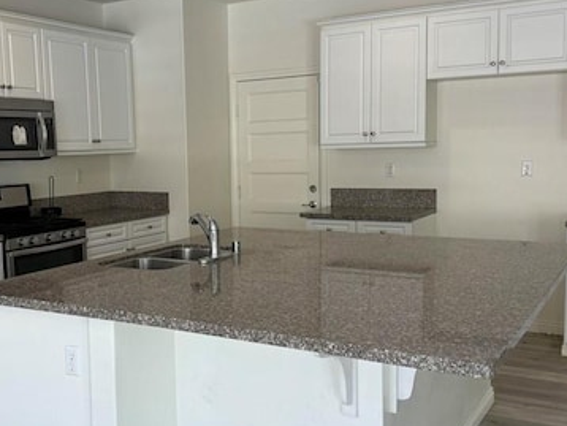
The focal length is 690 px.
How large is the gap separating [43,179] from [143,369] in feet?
10.3

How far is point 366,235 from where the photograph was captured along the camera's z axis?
363 centimetres

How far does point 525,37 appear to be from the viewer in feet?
15.2

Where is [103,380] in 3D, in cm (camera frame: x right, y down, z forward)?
(-60, 56, 227)

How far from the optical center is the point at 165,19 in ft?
17.7

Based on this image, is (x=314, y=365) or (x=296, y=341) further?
(x=314, y=365)

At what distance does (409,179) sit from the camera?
538cm

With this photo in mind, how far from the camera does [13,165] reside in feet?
15.8

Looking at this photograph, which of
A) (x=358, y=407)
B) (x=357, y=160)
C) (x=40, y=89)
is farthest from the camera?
(x=357, y=160)

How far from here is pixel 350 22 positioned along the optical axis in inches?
201

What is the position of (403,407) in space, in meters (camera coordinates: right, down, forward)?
(0.40, 0.66, 2.40)

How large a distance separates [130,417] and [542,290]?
4.68 feet

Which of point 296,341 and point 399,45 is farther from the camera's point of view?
point 399,45

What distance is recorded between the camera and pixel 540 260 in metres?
2.89

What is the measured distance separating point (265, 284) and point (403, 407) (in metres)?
0.62

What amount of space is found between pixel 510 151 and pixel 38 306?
3771 millimetres

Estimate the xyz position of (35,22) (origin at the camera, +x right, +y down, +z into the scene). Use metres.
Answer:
(-1.67, -1.28, 4.53)

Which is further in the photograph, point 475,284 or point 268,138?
point 268,138

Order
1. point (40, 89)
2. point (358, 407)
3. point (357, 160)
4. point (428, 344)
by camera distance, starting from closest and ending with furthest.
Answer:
point (428, 344)
point (358, 407)
point (40, 89)
point (357, 160)

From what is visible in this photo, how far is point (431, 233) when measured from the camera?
520 centimetres

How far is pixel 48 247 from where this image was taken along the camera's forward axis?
4.30 metres

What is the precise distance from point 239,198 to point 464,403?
3.27 meters

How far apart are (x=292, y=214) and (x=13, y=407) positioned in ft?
11.8
